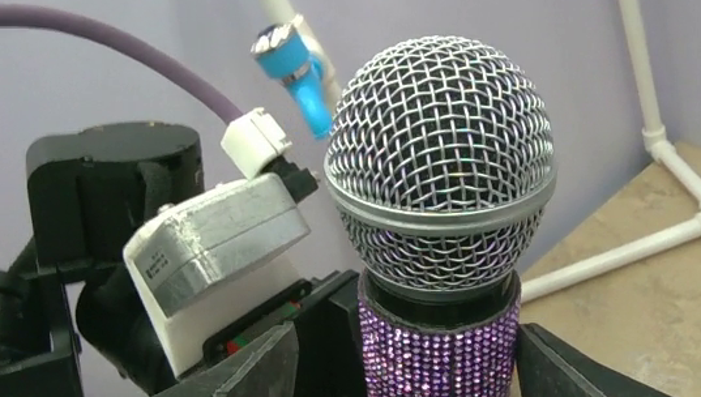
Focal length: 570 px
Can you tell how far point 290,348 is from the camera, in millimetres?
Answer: 132 mm.
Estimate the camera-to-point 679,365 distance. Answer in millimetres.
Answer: 596 mm.
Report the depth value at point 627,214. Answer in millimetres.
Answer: 783 mm.
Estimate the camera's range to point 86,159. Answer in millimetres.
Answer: 241 mm.
